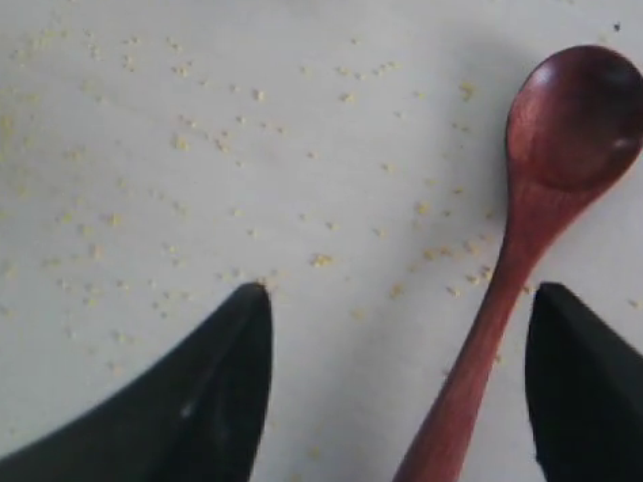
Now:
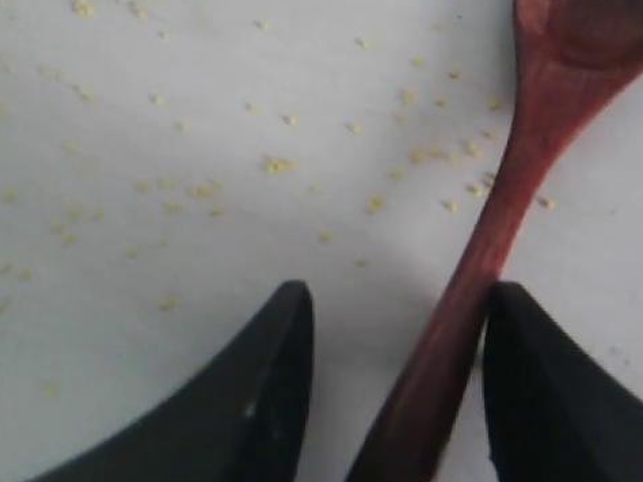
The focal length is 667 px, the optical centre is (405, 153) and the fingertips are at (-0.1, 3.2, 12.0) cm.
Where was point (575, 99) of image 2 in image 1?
[553, 214]
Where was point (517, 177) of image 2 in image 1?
[510, 271]
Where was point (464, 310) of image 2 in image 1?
[470, 377]
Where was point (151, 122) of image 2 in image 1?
[229, 229]
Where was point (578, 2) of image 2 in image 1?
[554, 138]
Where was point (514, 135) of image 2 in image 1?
[507, 238]
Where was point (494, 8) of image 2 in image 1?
[489, 139]
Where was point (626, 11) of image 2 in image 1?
[590, 147]
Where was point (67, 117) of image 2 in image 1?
[168, 225]
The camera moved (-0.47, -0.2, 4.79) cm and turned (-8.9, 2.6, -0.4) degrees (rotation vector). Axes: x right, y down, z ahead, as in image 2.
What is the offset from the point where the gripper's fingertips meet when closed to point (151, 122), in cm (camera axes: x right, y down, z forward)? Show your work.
Match in image 1: (229, 229)
Lens distortion: small
With the camera's turn undone = (229, 229) rotated by (8.9, -2.6, 0.4) degrees = (197, 124)
Parallax in x = 197 − 151 = 46 px
Pixels from centre = 197 − 405 = -208 px
Depth = (focal length × move right − pixels from centre × move ahead) ÷ parallax = (667 × (-0.47) − (-208) × 4.79) ÷ 46 = (-313.49 − (-996.32)) ÷ 46 = 682.83 ÷ 46 = 14.8 cm
Right of the camera = (x − centre x) × depth ÷ focal length = (151 − 405) × 14.8 ÷ 667 = -5.6 cm
Down from the camera = (y − centre y) × depth ÷ focal length = (122 − 153) × 14.8 ÷ 667 = -0.7 cm
From the fingertips = (right, down, depth) − fingertips = (-5.6, -0.7, 14.8) − (-0.1, 3.2, 12.0) = (-5.5, -3.9, 2.8) cm
Would closing now pinch that exact spot? no
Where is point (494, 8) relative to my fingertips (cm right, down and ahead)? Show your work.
Match in image 1: (489, 139)
Lens distortion: small
With the camera's turn undone = (489, 139) rotated by (8.9, -2.6, 0.4) degrees = (460, 35)
Parallax in x = 460 − 494 = -34 px
Pixels from centre = 460 − 405 = 55 px
Depth = (focal length × move right − pixels from centre × move ahead) ÷ parallax = (667 × (-0.47) − 55 × 4.79) ÷ (-34) = (-313.49 − 263.45) ÷ (-34) = -576.94 ÷ (-34) = 17.0 cm
Right of the camera = (x − centre x) × depth ÷ focal length = (494 − 405) × 17.0 ÷ 667 = 2.3 cm
Down from the camera = (y − centre y) × depth ÷ focal length = (8 − 153) × 17.0 ÷ 667 = -3.7 cm
From the fingertips = (right, down, depth) − fingertips = (2.3, -3.7, 17.0) − (-0.1, 3.2, 12.0) = (2.4, -6.9, 5.0) cm
Would closing now pinch that exact spot? no
